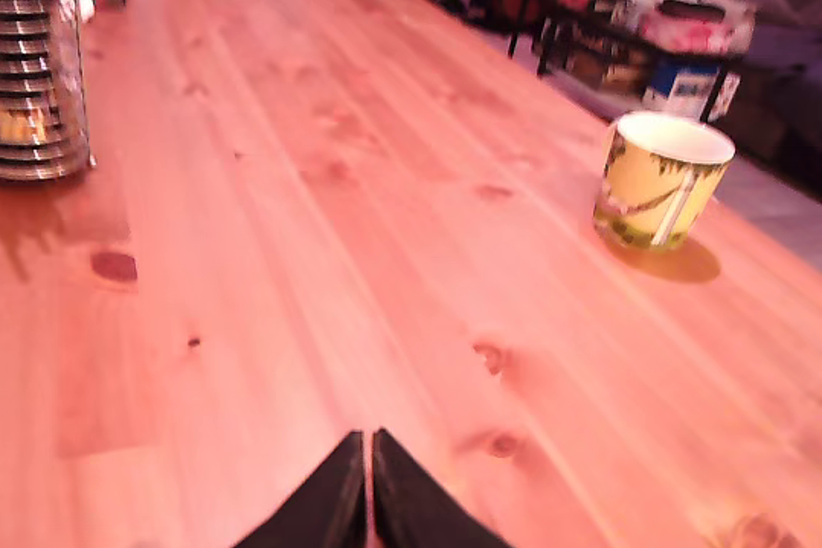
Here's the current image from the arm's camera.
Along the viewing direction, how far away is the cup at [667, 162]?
19.1 in
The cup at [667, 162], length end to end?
4.2 in
